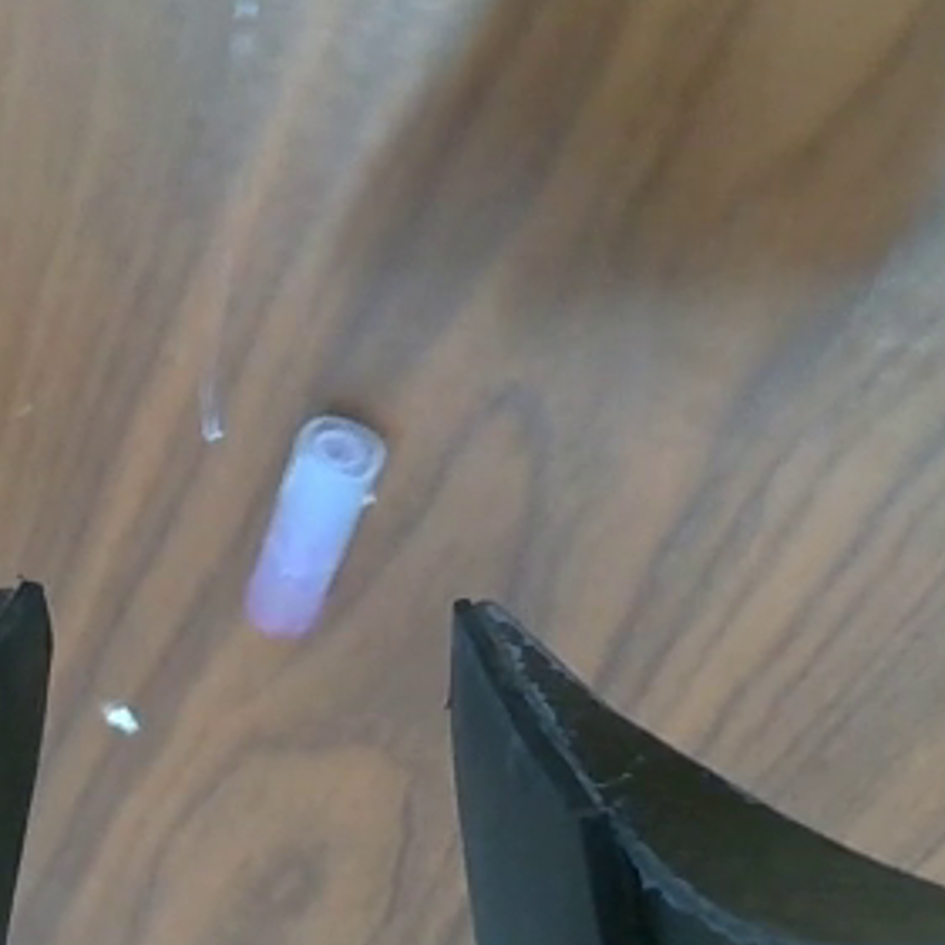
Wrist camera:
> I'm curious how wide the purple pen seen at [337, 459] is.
12 mm
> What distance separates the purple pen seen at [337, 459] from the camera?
195 mm
